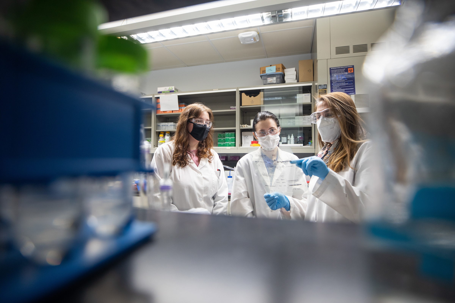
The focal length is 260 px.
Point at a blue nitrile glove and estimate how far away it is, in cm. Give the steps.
Location: (312, 166)
Endpoints: (292, 160), (328, 171)
Size in the image = √((328 − 292)² + (171 − 160)²) = 38 px
Physical size ≈ 17.0 cm
Distance = focal length × physical size / size in the image = 260 × 17.0 / 38 = 116.3 cm
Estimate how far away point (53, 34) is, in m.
0.365
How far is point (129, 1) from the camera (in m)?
0.516
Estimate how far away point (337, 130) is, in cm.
137.6
